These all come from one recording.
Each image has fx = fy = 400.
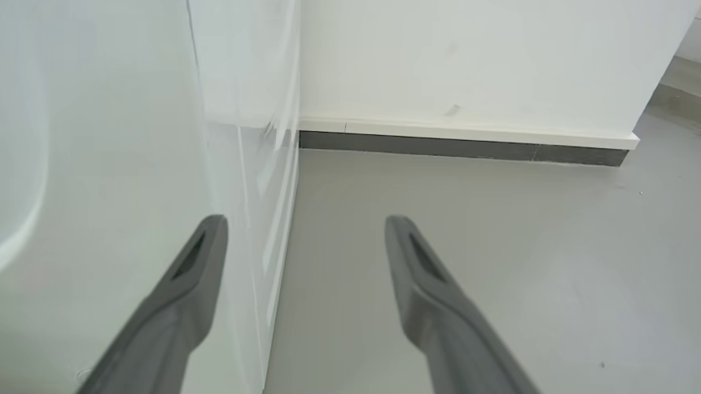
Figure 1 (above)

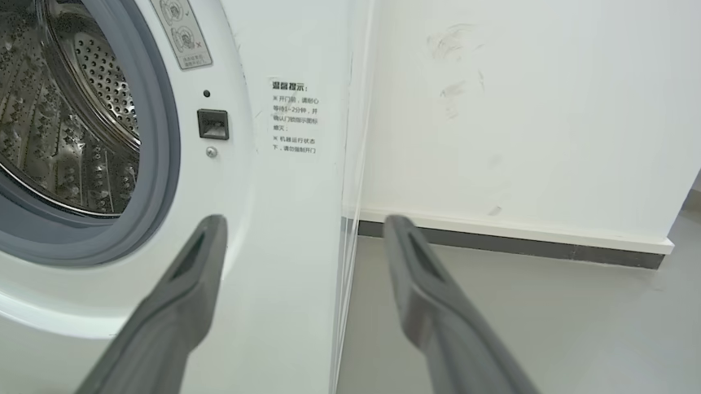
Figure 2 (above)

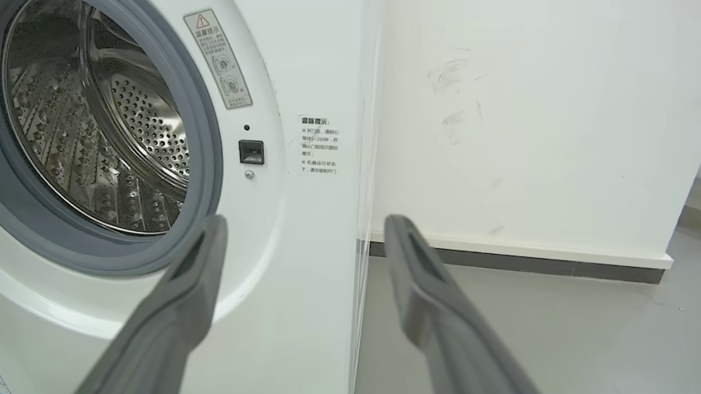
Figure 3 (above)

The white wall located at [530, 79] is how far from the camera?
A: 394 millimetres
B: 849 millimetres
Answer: B
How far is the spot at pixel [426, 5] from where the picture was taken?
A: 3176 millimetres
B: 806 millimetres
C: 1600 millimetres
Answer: B
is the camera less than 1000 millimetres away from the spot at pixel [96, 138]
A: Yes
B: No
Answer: A
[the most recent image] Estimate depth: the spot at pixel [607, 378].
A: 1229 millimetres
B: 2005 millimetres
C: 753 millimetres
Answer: C
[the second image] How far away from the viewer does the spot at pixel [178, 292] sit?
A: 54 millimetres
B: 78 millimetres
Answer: B
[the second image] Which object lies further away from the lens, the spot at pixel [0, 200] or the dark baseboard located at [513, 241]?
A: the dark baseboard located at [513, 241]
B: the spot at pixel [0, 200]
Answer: A
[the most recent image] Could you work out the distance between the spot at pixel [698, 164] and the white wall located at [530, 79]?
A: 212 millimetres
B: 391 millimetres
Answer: B
